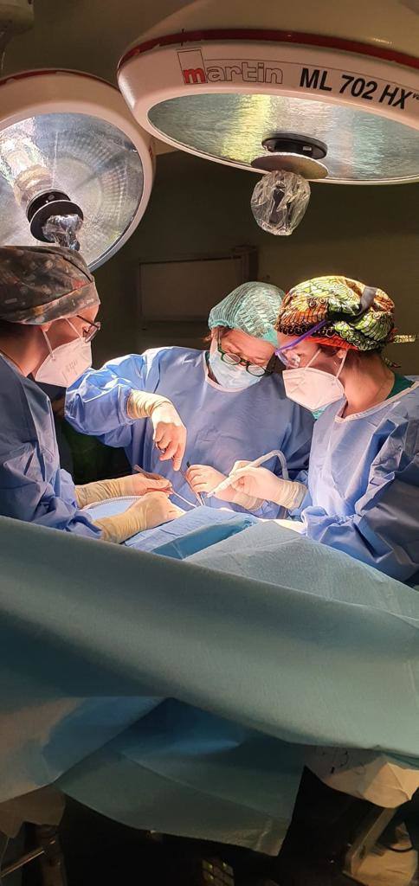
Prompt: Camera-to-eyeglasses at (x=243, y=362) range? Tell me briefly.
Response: Close to 2.25 m.

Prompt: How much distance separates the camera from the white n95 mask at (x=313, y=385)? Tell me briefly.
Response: Close to 2.04 m.

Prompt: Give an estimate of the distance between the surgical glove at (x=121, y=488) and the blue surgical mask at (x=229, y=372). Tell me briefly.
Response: I get 0.35 m.

